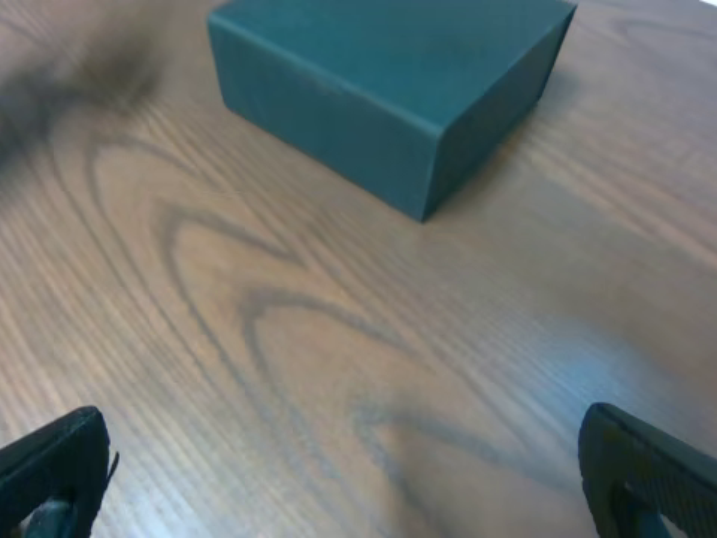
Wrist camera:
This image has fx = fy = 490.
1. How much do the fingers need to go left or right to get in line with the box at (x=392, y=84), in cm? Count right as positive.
+3.3
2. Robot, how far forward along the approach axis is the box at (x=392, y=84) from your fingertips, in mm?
243
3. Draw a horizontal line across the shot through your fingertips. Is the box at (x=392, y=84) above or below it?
above
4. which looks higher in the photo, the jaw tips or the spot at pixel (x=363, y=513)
the jaw tips
